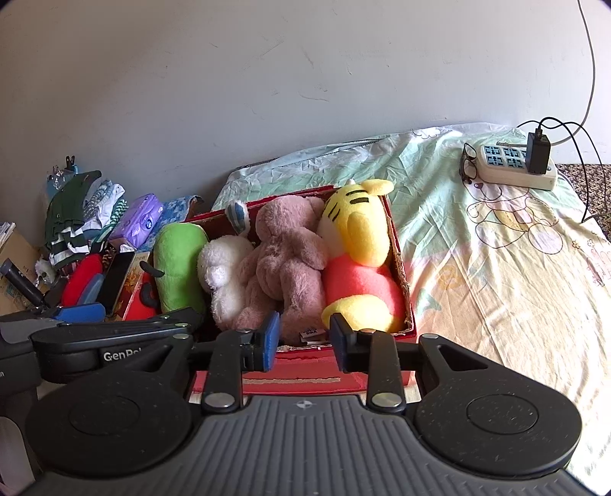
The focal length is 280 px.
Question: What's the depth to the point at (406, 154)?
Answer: About 53.9 centimetres.

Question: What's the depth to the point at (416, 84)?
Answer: About 52.7 centimetres.

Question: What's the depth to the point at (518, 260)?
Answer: About 31.7 centimetres.

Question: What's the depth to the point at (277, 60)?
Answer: About 52.3 centimetres.

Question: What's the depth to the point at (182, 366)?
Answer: About 7.3 centimetres.

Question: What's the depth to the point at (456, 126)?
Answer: About 56.7 centimetres.

